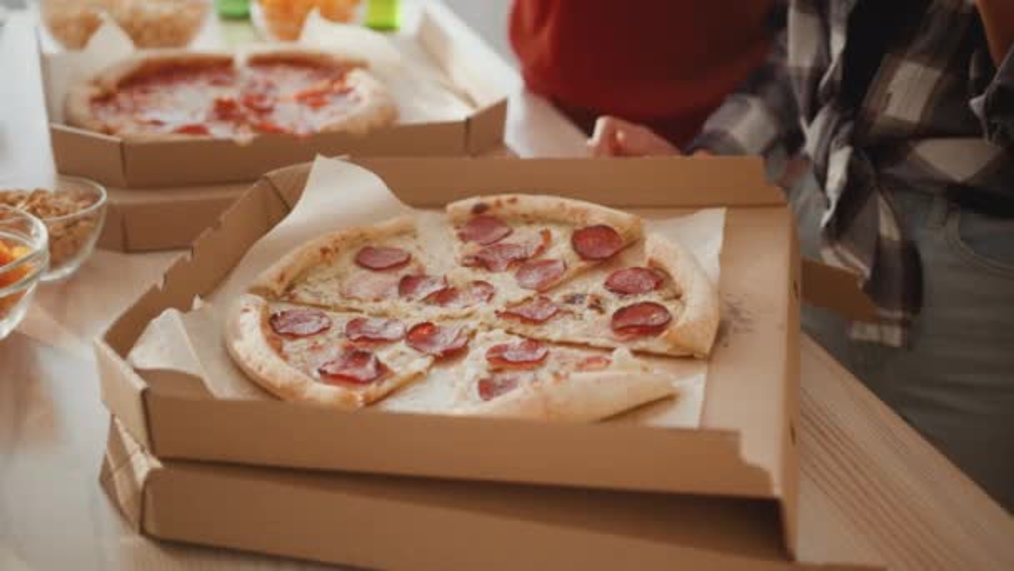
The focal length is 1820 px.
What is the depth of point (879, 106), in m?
1.337
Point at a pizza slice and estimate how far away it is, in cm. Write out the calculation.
Pixel: (627, 306)
Edge pixels: (487, 318), (717, 296)
Apparent size = √((717 - 487)² + (318 - 296)²) = 231 px
Physical size ≈ 14.8 cm
Depth = focal length · physical size / apparent size = 1820 · 14.8 / 231 = 116.6 cm
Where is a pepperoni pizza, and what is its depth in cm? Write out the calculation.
Pixel: (481, 313)
Edge pixels: (230, 323), (717, 303)
Apparent size = √((717 - 230)² + (323 - 303)²) = 487 px
Physical size ≈ 31.3 cm
Depth = focal length · physical size / apparent size = 1820 · 31.3 / 487 = 117.0 cm
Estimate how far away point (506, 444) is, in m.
0.951
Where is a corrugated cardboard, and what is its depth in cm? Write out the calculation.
Pixel: (511, 444)
Edge pixels: (100, 369), (796, 339)
Apparent size = √((796 - 100)² + (369 - 339)²) = 697 px
Physical size ≈ 38.0 cm
Depth = focal length · physical size / apparent size = 1820 · 38.0 / 697 = 99.2 cm
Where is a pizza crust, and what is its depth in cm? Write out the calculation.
Pixel: (581, 394)
Edge pixels: (452, 413), (671, 381)
Apparent size = √((671 - 452)² + (413 - 381)²) = 221 px
Physical size ≈ 12.4 cm
Depth = focal length · physical size / apparent size = 1820 · 12.4 / 221 = 102.1 cm
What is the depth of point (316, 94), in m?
1.601
